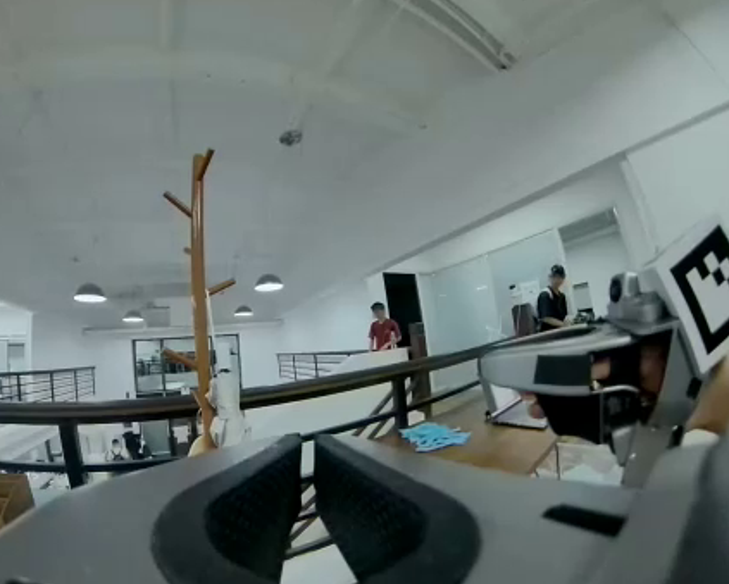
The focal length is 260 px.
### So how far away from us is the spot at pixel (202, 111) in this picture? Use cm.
approximately 213.6 cm

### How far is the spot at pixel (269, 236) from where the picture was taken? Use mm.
approximately 4675 mm

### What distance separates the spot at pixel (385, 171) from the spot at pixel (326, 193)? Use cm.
approximately 98.6 cm

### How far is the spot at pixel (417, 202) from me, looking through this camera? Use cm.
approximately 374.7 cm

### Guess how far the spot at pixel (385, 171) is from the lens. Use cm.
approximately 387.6 cm

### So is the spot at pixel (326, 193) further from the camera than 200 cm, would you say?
yes

